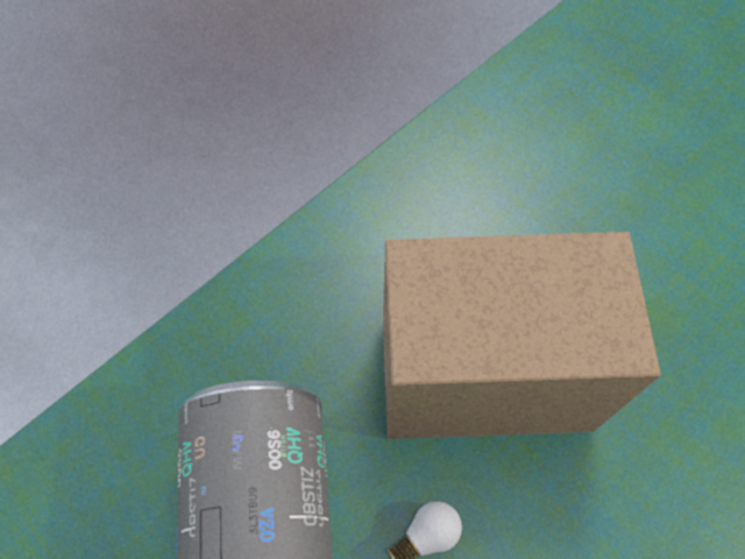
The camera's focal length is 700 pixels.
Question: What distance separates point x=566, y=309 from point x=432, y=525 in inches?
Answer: 5 inches.

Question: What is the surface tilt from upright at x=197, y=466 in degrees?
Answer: 54°.

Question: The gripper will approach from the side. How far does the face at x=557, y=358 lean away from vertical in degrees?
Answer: 90°.

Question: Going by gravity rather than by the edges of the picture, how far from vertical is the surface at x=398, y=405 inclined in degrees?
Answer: 0°.

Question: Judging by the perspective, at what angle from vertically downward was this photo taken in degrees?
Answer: 26°.

